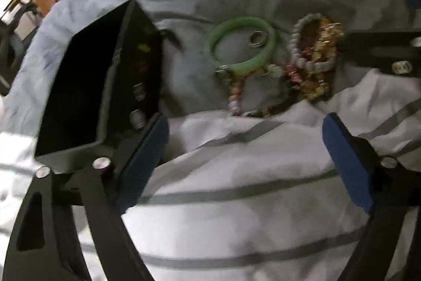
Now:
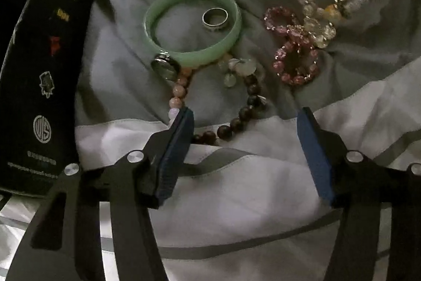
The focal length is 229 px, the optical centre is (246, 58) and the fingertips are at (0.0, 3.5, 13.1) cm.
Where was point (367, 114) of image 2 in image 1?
[370, 92]
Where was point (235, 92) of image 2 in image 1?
[276, 86]
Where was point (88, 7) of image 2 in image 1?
[160, 42]
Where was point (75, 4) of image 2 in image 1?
[150, 40]
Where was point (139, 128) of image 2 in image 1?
[208, 117]
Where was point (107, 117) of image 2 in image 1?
[184, 112]
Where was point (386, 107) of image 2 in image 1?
[385, 84]
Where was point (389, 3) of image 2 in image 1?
[388, 3]
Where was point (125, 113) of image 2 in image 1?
[198, 108]
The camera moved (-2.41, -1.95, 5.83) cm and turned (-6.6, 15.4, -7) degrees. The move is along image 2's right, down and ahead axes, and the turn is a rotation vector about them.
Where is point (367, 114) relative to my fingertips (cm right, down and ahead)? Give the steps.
In image 1: (370, 92)
Lens distortion: noticeable, but triangulation still works here
Without the rotation = (370, 92) rotated by (6.6, -15.4, 7) degrees = (295, 73)
Parallax in x = 295 - 367 = -72 px
Pixels from centre = 295 - 246 = 49 px
Depth = (focal length * move right - pixels from centre * move ahead) / parallax = (229 * (-2.41) - 49 * 5.83) / (-72) = (-551.89 - 285.67) / (-72) = -837.56 / (-72) = 11.6 cm
Right of the camera ≈ 7.0 cm
Down from the camera ≈ 3.2 cm
From the fingertips = (right, down, depth) - fingertips = (7.0, 3.2, 11.6) - (0.0, 3.5, 13.1) = (7.0, -0.3, -1.5) cm
Between the fingers? no
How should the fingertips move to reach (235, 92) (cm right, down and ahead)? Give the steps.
In image 1: (276, 86)
Lens distortion: small
Without the rotation = (276, 86) rotated by (6.6, -15.4, 7) degrees = (212, 59)
Parallax in y = 59 - 92 = -33 px
Pixels from centre = 59 - 58 = 1 px
Depth = (focal length * move down - pixels from centre * move ahead) / parallax = (229 * (-1.95) - 1 * 5.83) / (-33) = (-446.55 - 5.83) / (-33) = -452.38 / (-33) = 13.7 cm
Right of the camera = (x - centre x) * depth / focal length = (235 - 246) * 13.7 / 229 = -0.7 cm
Down from the camera = (y - centre y) * depth / focal length = (92 - 58) * 13.7 / 229 = 2.0 cm
From the fingertips = (right, down, depth) - fingertips = (-0.7, 2.0, 13.7) - (0.0, 3.5, 13.1) = (-0.7, -1.5, 0.6) cm
Between the fingers? maybe
